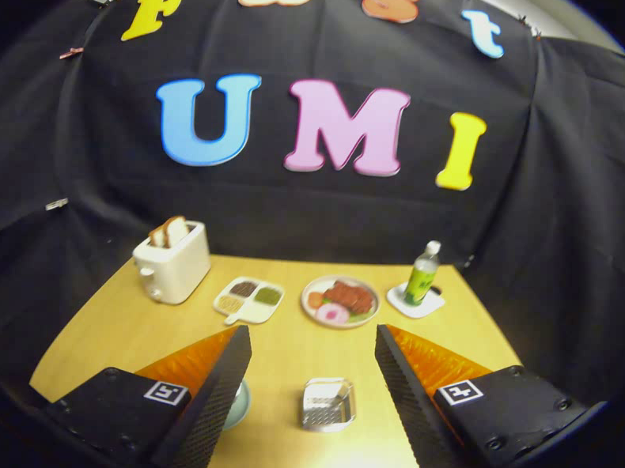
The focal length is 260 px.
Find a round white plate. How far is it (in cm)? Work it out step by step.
Location: (324, 281)
Edge pixels: (300, 297), (379, 306)
Size in pixels = sqrt((379 - 300)^2 + (306 - 297)^2) = 80 px
Actual size: about 20.5 cm
Distance from the camera = focal length * actual size / size in pixels = 260 * 20.5 / 80 = 66.6 cm
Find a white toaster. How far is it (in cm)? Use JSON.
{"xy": [173, 267], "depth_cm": 54.4}
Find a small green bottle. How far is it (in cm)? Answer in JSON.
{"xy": [426, 263], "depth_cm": 57.3}
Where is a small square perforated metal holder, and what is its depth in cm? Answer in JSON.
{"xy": [328, 396], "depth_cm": 35.1}
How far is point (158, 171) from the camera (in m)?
0.677
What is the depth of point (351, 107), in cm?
63.1
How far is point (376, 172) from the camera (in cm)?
73.8
